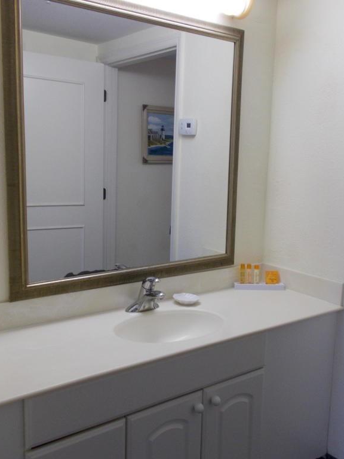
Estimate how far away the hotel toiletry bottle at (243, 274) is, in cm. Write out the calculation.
Opposite edges: (242, 263), (243, 283)
Actual size ≈ 10.6 cm
Apparent size = √((243 − 242)² + (283 − 263)²) = 20 px
Focal length ≈ 460 px
Depth = focal length × actual size / apparent size = 460 × 10.6 / 20 = 243.8 cm
